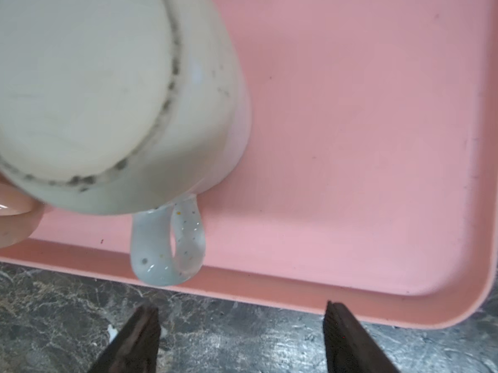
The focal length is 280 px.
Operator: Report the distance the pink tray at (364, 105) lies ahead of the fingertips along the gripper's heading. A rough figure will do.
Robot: Estimated 0.09 m.
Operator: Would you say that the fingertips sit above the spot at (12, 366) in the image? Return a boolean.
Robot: True.
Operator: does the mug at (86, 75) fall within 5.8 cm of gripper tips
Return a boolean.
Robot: false
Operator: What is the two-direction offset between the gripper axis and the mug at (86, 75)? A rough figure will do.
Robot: To center the mug at (86, 75) on the tool axis, the gripper moves 0.04 m to the left and 0.08 m up.
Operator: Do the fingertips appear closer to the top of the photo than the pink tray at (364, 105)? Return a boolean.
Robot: False.
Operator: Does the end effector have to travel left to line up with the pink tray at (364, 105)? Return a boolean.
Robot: false
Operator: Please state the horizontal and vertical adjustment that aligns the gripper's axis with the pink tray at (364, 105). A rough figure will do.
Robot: The gripper should go 0.07 m to the right and 0.04 m up.
